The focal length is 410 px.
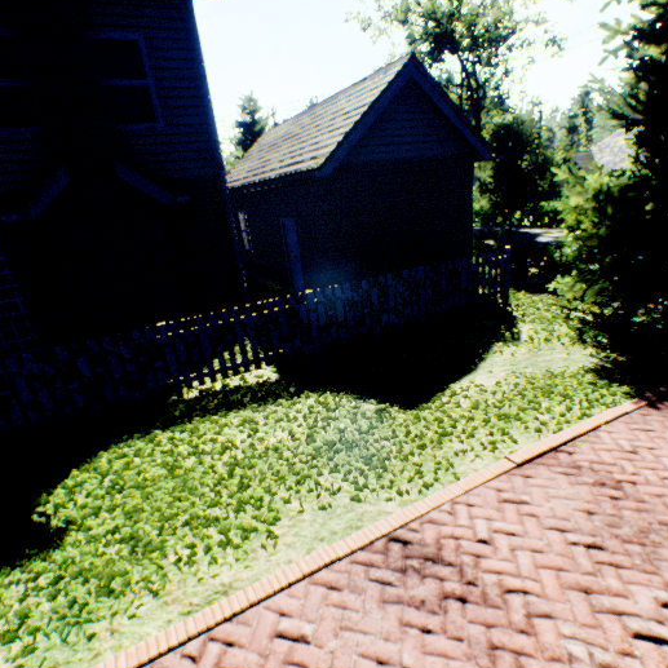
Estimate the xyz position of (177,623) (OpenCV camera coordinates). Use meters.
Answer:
(-1.26, 2.33, 3.24)

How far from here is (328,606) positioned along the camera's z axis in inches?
131

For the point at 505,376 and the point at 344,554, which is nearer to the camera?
the point at 344,554

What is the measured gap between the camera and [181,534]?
4136 mm

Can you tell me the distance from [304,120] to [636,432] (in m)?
13.8

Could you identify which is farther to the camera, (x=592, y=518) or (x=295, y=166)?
(x=295, y=166)

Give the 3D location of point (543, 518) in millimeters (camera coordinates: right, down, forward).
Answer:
(2124, 1874, 4066)

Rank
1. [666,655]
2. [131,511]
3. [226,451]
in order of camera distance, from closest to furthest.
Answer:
[666,655]
[131,511]
[226,451]

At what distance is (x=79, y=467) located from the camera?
536 cm

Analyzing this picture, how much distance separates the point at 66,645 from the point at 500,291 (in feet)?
33.1

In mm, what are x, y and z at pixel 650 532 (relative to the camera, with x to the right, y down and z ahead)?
(3036, 1908, 3819)

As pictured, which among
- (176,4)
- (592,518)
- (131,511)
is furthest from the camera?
(176,4)

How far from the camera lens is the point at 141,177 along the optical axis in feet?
26.7

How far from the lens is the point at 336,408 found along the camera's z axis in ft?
21.5

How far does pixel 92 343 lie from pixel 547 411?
706 centimetres

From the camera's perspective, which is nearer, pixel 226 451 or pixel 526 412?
pixel 226 451

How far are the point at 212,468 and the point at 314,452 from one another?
129cm

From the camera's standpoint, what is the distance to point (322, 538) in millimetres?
4047

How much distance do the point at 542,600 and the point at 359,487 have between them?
2.02 metres

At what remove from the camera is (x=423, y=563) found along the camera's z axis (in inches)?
144

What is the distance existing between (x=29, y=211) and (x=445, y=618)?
29.0 feet

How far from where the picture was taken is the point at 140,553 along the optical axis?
401 centimetres

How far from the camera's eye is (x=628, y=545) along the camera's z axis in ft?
12.1
